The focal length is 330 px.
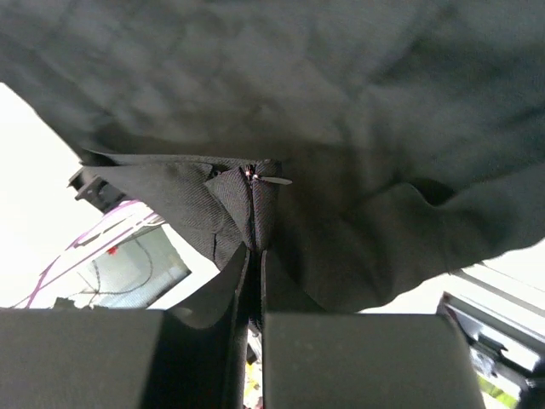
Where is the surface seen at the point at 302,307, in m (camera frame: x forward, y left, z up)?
(0.080, -0.007, -0.023)

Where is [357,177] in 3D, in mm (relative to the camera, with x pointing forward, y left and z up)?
(208, -53, 20)

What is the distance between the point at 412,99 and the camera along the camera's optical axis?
0.173 m

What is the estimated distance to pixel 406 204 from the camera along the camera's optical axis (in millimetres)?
195

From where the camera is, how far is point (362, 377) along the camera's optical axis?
3.0cm

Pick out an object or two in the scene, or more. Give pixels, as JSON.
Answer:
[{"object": "clothing", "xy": [358, 128]}]

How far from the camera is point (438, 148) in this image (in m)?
0.179

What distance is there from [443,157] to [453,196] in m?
0.023

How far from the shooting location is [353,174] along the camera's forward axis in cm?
20.8

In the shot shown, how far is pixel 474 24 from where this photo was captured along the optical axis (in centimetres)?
14.1

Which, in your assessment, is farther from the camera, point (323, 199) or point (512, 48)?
point (323, 199)

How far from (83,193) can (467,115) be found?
538 mm

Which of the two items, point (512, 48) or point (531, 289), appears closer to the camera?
point (512, 48)

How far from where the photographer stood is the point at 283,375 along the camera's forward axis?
3.1cm

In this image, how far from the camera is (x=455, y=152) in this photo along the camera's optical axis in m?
0.175

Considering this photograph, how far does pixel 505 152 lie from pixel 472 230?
0.045 metres

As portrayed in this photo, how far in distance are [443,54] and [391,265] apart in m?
0.114

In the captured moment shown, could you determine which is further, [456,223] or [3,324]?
[456,223]
